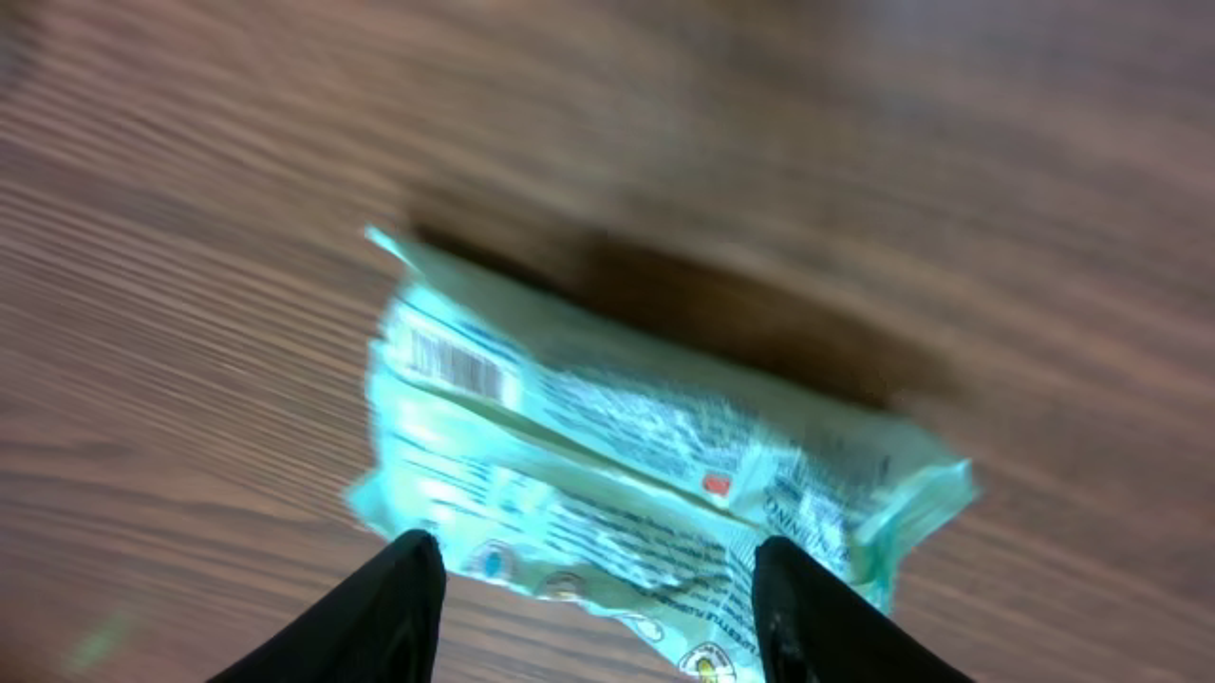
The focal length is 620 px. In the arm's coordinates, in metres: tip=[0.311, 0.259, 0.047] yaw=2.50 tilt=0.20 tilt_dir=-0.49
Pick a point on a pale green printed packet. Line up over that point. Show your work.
Pale green printed packet: at (600, 458)
Where the gripper would land: (635, 442)
Error right in the image ≈ -0.006 m
Error up in the image ≈ -0.005 m
Image right, in the arm's axes = (cos(yaw), sin(yaw)) = (cos(2.50), sin(2.50)) = (-0.801, 0.598)
Image up, in the arm's axes = (-sin(yaw), cos(yaw)) = (-0.598, -0.801)
Move = error right * image right + error up * image up = -0.006 * (-0.801, 0.598) + (-0.005) * (-0.598, -0.801) = (0.008, 0.000) m
New position = tip + move = (0.311, 0.259) + (0.008, 0.000) = (0.319, 0.259) m
Length of the move = sqrt(0.008^2 + 0.000^2) = 0.008 m
Lined up before moving (within 0.02 m)? 0.008 < 0.02, so yes
